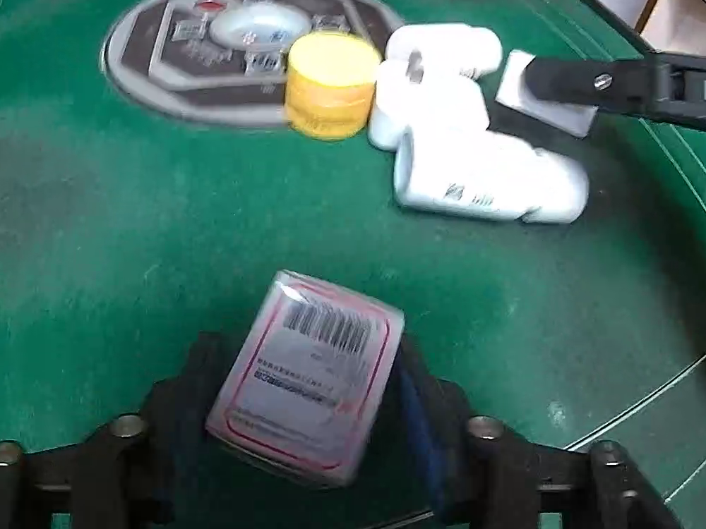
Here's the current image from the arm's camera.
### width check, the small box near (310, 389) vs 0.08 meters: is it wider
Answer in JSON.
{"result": false}

